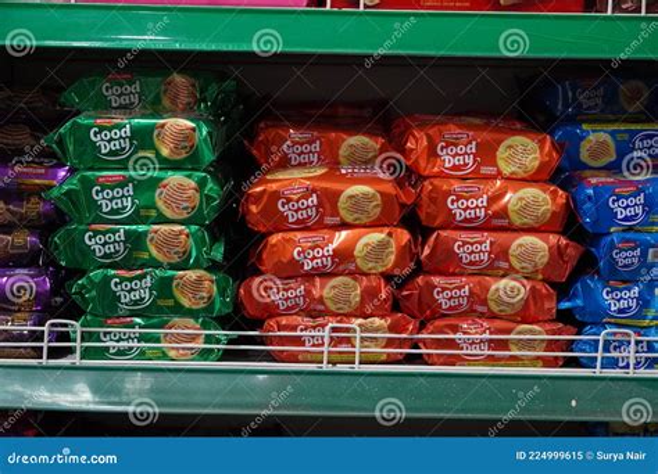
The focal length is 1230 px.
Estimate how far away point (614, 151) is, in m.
1.34
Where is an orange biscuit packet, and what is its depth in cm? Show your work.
Position in the image: (325, 198)
Edge pixels: (243, 203), (414, 194)
Size in pixels = √((414 - 243)² + (203 - 194)²) = 171 px
Actual size ≈ 18.2 cm
Depth = focal length · actual size / size in pixels = 1230 · 18.2 / 171 = 130.9 cm
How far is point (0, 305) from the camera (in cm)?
130.2
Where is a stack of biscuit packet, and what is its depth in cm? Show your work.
Position in the image: (145, 212)
Edge pixels: (142, 71), (150, 359)
Size in pixels = √((150 - 142)² + (359 - 71)²) = 288 px
Actual size ≈ 30.6 cm
Depth = focal length · actual size / size in pixels = 1230 · 30.6 / 288 = 130.7 cm
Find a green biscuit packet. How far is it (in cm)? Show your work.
Position in the image: (139, 197)
Edge pixels: (46, 197), (221, 197)
Size in pixels = 221 - 46 = 175 px
Actual size ≈ 18.5 cm
Depth = focal length · actual size / size in pixels = 1230 · 18.5 / 175 = 130.0 cm
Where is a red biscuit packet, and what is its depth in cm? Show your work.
Position in the image: (478, 298)
Edge pixels: (397, 294), (555, 301)
Size in pixels = √((555 - 397)² + (301 - 294)²) = 158 px
Actual size ≈ 16.9 cm
Depth = focal length · actual size / size in pixels = 1230 · 16.9 / 158 = 131.6 cm
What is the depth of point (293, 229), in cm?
131.8
